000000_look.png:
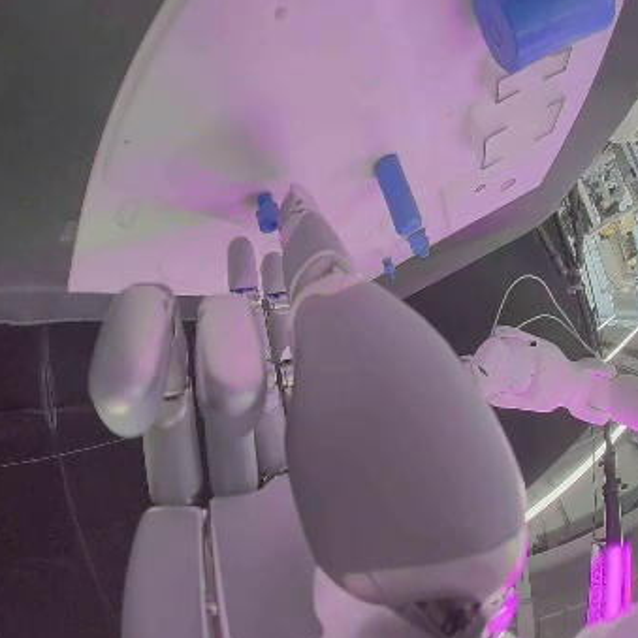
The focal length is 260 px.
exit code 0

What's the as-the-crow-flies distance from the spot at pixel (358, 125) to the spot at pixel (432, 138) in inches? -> 2.4
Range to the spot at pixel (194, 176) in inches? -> 4.4
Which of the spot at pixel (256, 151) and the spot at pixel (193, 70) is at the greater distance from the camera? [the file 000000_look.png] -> spot at pixel (256, 151)
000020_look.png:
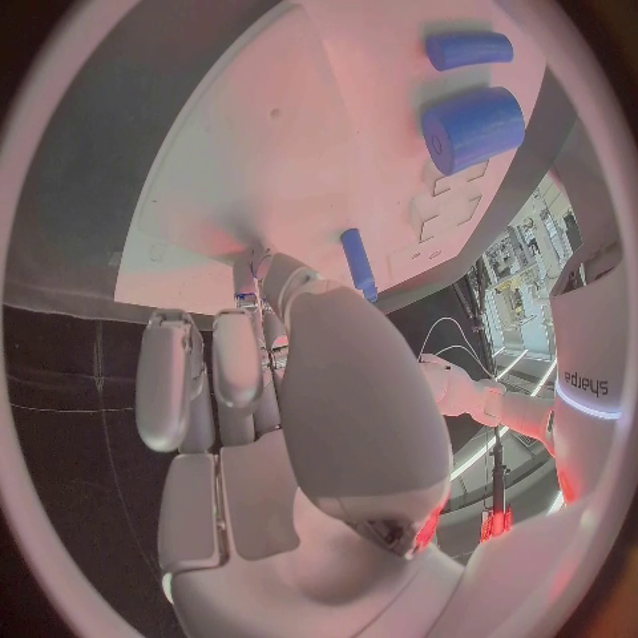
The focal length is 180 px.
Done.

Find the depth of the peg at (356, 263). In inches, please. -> 5.2
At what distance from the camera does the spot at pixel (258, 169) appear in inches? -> 3.2
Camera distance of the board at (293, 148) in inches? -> 3.0
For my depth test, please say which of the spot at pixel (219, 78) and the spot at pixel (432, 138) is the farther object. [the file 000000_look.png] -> spot at pixel (432, 138)
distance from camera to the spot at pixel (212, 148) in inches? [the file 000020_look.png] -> 2.4
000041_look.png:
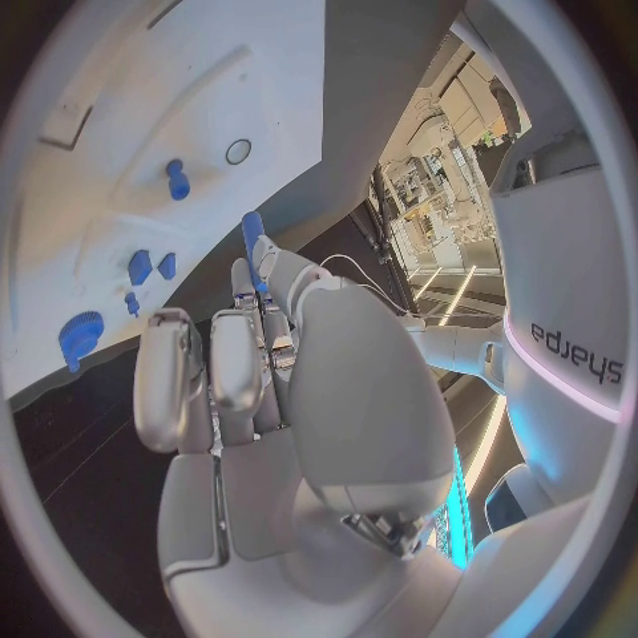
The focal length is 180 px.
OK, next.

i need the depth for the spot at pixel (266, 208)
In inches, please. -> 9.3
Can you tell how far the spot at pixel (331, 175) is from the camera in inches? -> 10.6
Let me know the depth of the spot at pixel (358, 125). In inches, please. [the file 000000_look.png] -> 4.7
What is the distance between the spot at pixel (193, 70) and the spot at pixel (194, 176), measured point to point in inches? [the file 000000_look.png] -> 1.9
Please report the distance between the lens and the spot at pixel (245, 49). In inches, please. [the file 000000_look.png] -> 2.8
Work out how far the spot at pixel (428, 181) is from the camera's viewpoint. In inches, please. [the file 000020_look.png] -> 4.3
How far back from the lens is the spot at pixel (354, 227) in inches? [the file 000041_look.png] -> 25.6
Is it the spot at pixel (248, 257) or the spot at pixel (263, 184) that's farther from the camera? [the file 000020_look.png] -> spot at pixel (248, 257)
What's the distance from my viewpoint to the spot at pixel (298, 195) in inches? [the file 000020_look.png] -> 4.1
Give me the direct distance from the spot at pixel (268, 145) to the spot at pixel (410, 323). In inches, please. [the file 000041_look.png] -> 18.4
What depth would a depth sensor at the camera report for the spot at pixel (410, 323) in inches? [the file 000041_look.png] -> 17.9
